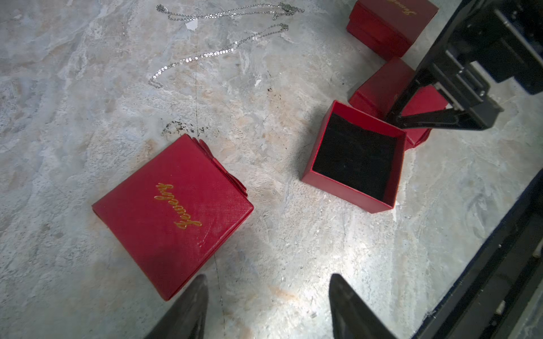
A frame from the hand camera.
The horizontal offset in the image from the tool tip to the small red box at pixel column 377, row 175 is 0.113 m right.
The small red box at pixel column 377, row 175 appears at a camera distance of 0.196 m.
